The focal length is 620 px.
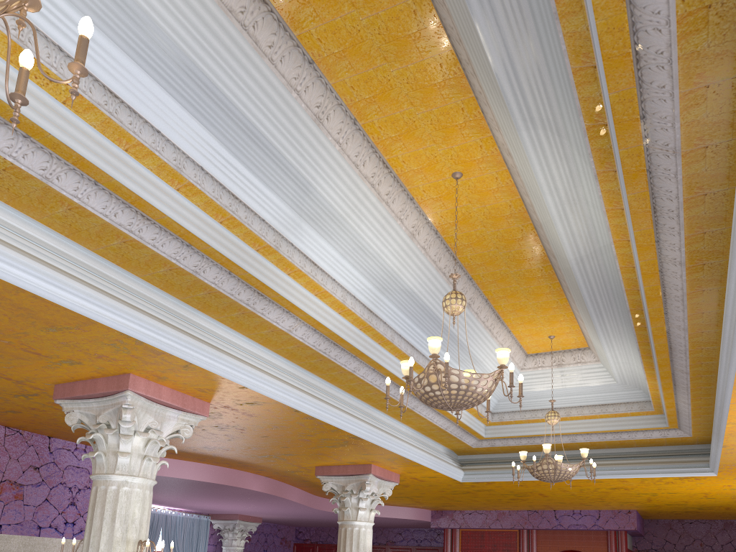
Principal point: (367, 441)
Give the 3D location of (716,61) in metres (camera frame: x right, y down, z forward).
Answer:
(1.49, -1.62, 2.62)

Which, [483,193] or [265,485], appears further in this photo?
[265,485]

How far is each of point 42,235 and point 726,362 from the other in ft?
16.7

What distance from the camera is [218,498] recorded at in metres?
12.9

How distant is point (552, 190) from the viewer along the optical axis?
15.1 feet

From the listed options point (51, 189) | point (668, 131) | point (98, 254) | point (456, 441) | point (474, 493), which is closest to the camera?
point (668, 131)

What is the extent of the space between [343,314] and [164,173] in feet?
7.88

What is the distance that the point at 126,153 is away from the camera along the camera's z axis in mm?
3843

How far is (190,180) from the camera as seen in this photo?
13.6 ft

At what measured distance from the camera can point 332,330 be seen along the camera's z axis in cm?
606

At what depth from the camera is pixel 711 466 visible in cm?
899

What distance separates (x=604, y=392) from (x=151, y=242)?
7158mm

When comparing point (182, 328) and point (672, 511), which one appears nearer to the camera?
point (182, 328)

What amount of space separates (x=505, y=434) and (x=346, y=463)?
2.72 metres

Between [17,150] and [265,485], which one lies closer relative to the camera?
[17,150]

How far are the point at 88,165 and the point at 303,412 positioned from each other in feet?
11.1

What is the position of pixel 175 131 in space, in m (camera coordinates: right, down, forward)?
(-1.25, -2.00, 3.97)

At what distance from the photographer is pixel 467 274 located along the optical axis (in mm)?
6942

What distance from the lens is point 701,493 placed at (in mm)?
11053

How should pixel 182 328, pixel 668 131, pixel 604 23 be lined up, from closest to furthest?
pixel 604 23, pixel 668 131, pixel 182 328

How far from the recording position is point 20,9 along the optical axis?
5.78 feet

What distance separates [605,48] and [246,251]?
298 centimetres

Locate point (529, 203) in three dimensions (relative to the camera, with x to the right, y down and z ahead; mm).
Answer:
(1398, -2066, 5333)
